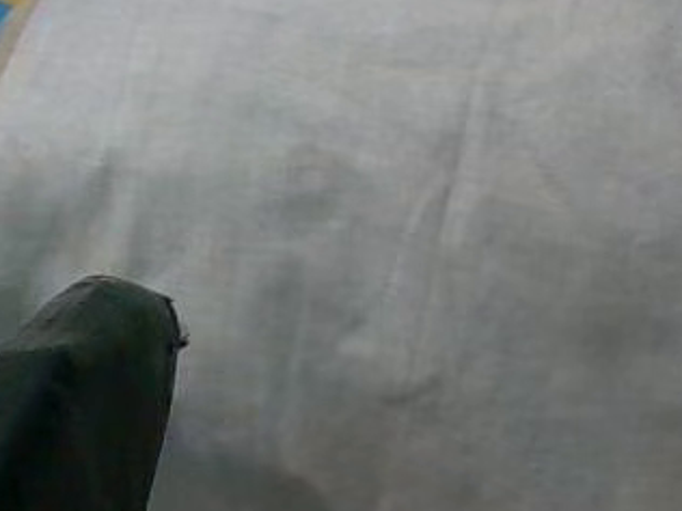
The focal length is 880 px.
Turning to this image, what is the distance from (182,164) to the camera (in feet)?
0.584

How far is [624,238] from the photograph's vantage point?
0.162 metres

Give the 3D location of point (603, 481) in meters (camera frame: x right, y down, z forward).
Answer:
(0.053, 0.046, 0.175)

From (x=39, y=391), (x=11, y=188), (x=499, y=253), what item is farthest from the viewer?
(x=11, y=188)

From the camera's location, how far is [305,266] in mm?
175

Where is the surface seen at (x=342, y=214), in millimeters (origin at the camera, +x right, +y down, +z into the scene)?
(0, -8, 172)

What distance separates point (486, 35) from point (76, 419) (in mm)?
122

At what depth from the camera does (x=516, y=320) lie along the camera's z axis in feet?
0.551

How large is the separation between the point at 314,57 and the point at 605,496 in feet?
0.348

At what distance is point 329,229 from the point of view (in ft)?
0.566

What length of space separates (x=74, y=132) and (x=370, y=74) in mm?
62

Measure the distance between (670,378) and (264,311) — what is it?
0.263ft

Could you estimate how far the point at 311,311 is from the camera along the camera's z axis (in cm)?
17.6

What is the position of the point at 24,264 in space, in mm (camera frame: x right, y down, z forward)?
(-67, 2, 192)

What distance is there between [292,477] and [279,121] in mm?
77

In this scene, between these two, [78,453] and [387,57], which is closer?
[78,453]

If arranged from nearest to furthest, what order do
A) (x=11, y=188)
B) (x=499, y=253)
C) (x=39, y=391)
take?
1. (x=39, y=391)
2. (x=499, y=253)
3. (x=11, y=188)

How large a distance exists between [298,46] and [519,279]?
2.48 inches

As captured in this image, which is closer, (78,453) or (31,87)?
(78,453)

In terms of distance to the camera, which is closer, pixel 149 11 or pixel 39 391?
pixel 39 391

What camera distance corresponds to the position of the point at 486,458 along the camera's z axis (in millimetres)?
179

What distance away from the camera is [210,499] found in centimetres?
20.0

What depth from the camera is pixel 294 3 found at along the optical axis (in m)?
0.179
